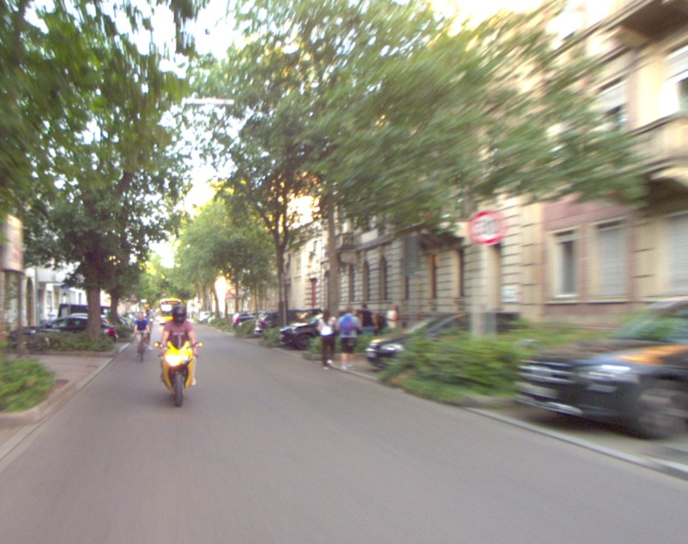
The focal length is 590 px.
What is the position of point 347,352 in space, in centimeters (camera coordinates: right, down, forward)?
(-13, 211, 1614)

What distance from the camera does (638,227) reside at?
17.2 meters

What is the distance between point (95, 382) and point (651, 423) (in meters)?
10.8

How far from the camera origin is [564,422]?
8.32 meters

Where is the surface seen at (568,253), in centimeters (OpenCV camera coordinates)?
(588, -43, 2020)

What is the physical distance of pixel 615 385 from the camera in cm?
809

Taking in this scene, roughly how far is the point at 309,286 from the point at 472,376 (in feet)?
123

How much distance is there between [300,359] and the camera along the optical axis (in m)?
20.6

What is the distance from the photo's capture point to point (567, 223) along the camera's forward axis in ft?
64.2

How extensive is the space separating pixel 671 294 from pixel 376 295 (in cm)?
1840

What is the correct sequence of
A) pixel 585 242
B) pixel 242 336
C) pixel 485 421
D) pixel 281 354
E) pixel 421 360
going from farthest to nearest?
pixel 242 336 > pixel 281 354 > pixel 585 242 > pixel 421 360 > pixel 485 421

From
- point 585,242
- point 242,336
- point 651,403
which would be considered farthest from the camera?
point 242,336

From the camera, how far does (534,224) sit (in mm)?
20713

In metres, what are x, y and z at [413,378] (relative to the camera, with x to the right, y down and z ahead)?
(1.15, 2.14, 12.65)

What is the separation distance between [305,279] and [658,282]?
110 ft

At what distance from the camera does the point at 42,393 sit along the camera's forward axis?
8.26 meters

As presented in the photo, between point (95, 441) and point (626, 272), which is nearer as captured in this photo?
point (95, 441)

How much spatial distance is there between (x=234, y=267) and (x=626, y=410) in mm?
31822

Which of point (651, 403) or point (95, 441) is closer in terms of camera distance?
point (95, 441)

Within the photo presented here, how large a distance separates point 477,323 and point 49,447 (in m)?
8.22

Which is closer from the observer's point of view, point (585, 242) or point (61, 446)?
point (61, 446)

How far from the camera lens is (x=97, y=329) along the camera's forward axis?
20053 mm

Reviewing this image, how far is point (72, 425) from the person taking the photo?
8.02m
